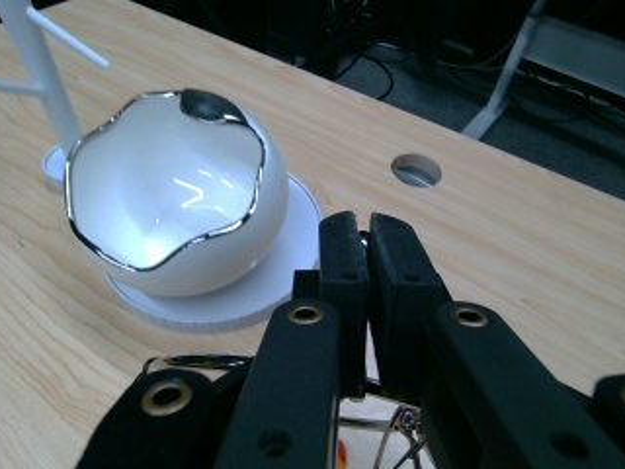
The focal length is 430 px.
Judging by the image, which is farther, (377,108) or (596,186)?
(596,186)

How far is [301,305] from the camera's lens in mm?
75

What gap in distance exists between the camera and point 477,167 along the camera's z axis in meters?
0.418

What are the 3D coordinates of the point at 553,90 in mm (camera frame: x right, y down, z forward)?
(1046, -623, 1793)

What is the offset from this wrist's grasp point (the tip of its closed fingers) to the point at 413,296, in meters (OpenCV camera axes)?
(0.005, 0.005, -0.036)

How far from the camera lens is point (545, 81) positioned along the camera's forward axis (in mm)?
1788

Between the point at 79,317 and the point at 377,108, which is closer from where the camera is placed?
the point at 79,317

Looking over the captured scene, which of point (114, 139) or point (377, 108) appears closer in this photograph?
point (114, 139)

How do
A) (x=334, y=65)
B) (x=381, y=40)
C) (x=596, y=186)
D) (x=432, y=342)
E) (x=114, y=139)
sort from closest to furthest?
(x=432, y=342) < (x=114, y=139) < (x=596, y=186) < (x=334, y=65) < (x=381, y=40)

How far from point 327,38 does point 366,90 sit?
25.6 centimetres

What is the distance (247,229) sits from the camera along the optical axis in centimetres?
23.7

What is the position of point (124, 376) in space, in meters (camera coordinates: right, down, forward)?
(-0.116, 0.087, 0.265)

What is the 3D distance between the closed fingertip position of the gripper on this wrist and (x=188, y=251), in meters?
0.137

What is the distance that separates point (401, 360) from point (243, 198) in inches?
9.74

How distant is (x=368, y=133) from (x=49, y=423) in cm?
35.6

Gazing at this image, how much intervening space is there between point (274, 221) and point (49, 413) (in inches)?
6.73

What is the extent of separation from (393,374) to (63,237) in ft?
1.074

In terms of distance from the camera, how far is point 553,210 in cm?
38.4

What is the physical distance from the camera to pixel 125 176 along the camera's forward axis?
298 mm

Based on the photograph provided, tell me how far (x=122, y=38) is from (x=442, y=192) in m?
0.440

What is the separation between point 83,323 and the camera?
0.287 metres

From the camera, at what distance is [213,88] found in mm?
477

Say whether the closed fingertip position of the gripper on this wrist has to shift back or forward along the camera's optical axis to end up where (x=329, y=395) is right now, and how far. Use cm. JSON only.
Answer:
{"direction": "back", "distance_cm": 5.6}

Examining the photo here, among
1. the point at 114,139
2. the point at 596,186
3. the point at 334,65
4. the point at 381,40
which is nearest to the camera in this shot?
the point at 114,139

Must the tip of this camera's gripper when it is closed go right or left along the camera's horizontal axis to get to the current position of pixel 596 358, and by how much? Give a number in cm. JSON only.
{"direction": "right", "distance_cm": 18.7}

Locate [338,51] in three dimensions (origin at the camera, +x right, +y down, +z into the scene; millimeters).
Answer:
(108, -743, 1719)

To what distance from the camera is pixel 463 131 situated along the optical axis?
4.909 feet
